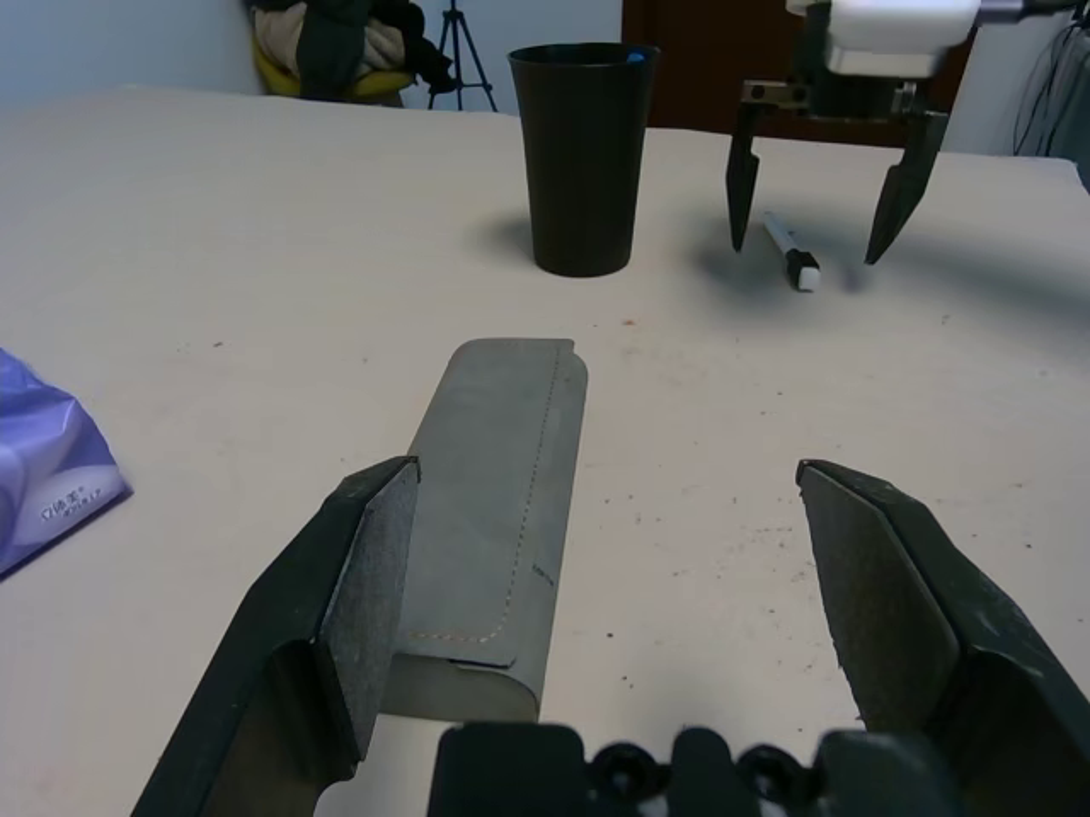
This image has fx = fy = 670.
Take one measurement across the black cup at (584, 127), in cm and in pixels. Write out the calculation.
Actual span ≈ 13.3 cm
Opposite edges: (584, 45), (584, 276)
Apparent span = 276 - 45 = 231 px
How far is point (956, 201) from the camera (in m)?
0.48
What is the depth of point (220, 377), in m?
0.31
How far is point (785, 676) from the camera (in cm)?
18.1
